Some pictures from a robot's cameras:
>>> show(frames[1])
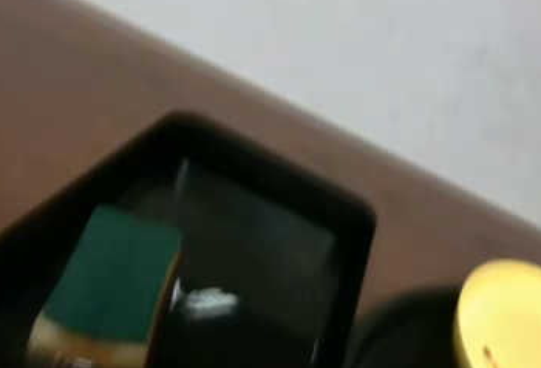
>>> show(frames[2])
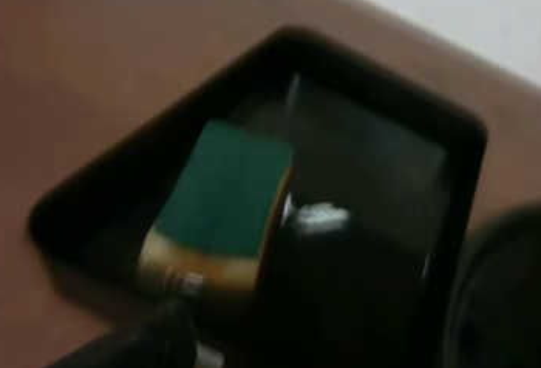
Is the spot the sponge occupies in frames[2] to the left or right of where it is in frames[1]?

right

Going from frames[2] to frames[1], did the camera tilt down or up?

up

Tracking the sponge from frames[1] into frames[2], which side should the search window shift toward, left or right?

right

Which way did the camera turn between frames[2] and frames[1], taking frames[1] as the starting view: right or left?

left

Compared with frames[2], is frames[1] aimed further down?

no

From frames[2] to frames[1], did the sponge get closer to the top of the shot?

no

